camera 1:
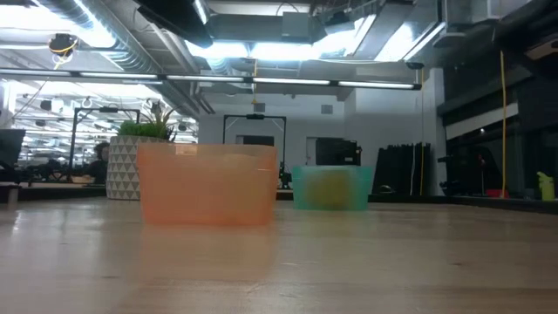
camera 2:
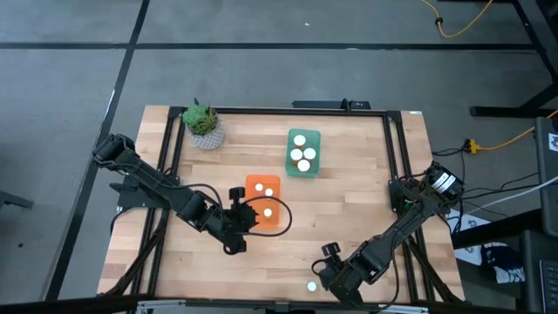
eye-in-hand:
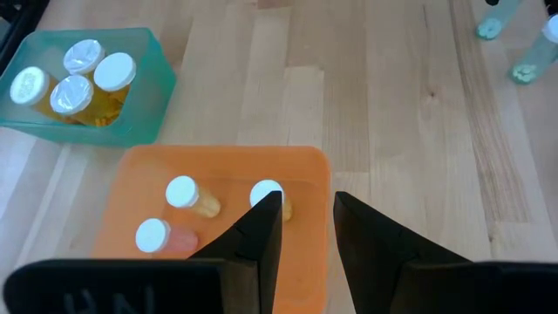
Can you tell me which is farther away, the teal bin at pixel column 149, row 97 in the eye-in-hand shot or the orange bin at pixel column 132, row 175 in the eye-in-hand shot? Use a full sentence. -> Of the teal bin at pixel column 149, row 97 in the eye-in-hand shot and the orange bin at pixel column 132, row 175 in the eye-in-hand shot, the more distant from the viewpoint is the teal bin.
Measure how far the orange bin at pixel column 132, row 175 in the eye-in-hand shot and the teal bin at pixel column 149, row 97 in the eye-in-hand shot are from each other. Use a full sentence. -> Taking depth into account, the orange bin at pixel column 132, row 175 in the eye-in-hand shot and the teal bin at pixel column 149, row 97 in the eye-in-hand shot are 4.0 in apart.
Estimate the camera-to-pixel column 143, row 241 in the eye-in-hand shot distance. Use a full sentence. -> The depth of pixel column 143, row 241 in the eye-in-hand shot is 8.7 in.
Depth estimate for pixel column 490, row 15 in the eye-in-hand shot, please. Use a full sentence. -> Pixel column 490, row 15 in the eye-in-hand shot has a depth from the camera of 11.5 in.
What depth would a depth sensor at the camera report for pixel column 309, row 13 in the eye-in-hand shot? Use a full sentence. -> The z-distance from the camera to pixel column 309, row 13 in the eye-in-hand shot is 14.6 in.
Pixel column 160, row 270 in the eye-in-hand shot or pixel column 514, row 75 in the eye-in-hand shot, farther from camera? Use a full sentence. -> Given pixel column 160, row 270 in the eye-in-hand shot and pixel column 514, row 75 in the eye-in-hand shot, the farther one from the lens is pixel column 514, row 75 in the eye-in-hand shot.
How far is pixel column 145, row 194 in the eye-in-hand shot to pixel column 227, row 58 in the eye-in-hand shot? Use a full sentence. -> The actual distance between pixel column 145, row 194 in the eye-in-hand shot and pixel column 227, row 58 in the eye-in-hand shot is close to 7.9 in.
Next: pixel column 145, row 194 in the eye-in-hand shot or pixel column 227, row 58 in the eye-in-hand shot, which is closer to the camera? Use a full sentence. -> Of the two, pixel column 145, row 194 in the eye-in-hand shot and pixel column 227, row 58 in the eye-in-hand shot, the one nearest the camera is pixel column 145, row 194 in the eye-in-hand shot.
